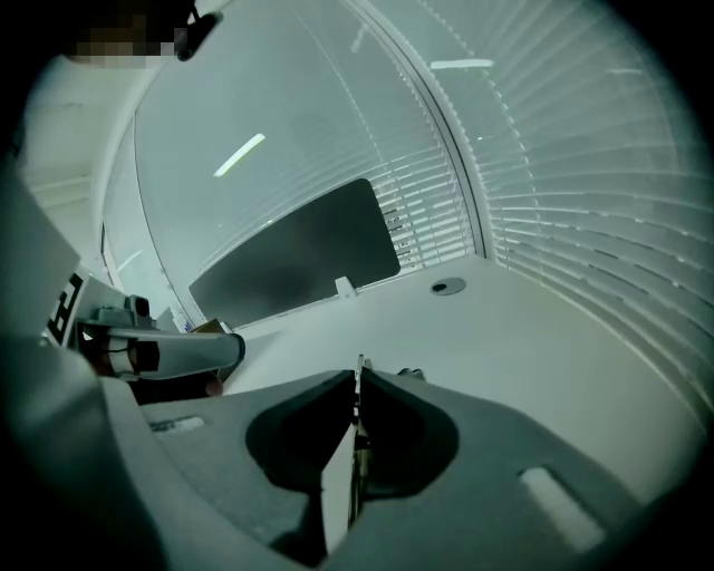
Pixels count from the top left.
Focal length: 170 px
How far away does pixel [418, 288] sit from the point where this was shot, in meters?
About 0.330 meters from the camera.
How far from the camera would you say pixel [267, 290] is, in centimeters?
45.4 centimeters or so.
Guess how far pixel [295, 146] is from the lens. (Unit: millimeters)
About 348 millimeters from the camera.
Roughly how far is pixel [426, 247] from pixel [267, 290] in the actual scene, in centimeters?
Somewhere around 45.7 centimeters.
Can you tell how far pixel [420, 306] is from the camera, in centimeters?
Roughly 27.4 centimeters.
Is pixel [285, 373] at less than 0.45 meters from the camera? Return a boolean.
true
